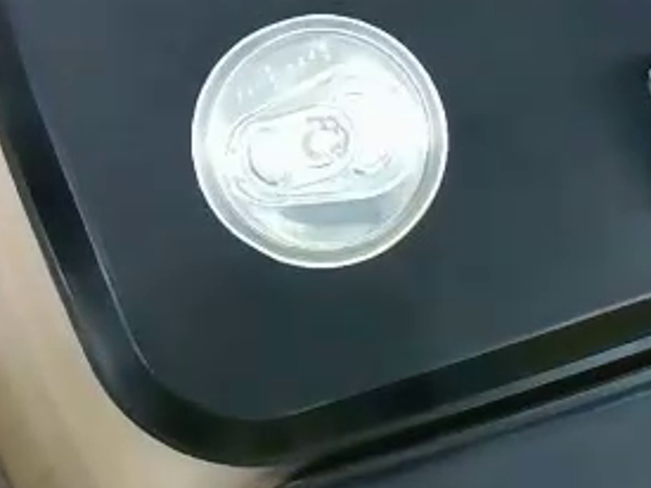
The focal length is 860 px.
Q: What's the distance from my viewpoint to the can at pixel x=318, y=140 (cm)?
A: 28.6 centimeters, roughly.
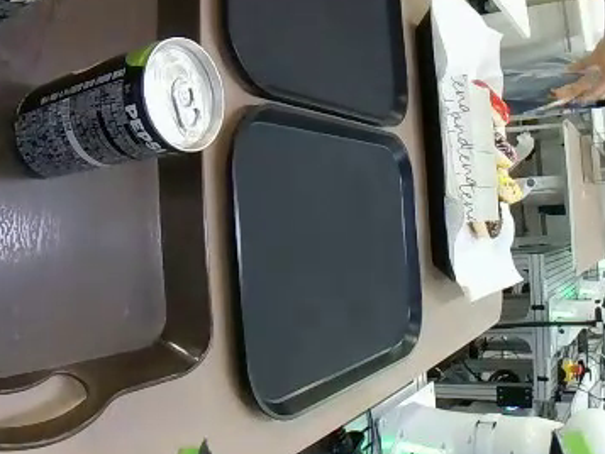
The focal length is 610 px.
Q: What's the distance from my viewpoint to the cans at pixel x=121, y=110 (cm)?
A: 25.7 centimeters, roughly.
